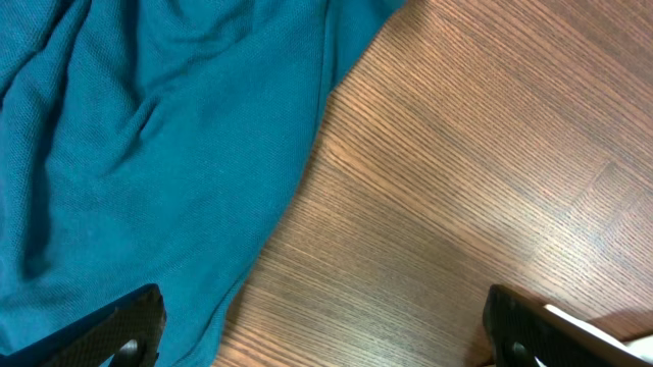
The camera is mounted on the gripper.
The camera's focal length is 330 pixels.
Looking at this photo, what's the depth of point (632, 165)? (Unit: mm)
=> The depth is 216 mm.
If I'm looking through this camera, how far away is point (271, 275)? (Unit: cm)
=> 20.8 cm, roughly.
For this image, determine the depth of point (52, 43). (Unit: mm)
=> 146 mm, roughly.
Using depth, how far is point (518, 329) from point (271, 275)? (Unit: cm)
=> I'd say 15.3 cm.
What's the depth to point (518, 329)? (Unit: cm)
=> I'd estimate 7.9 cm.
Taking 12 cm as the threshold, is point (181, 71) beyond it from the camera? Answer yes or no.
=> yes
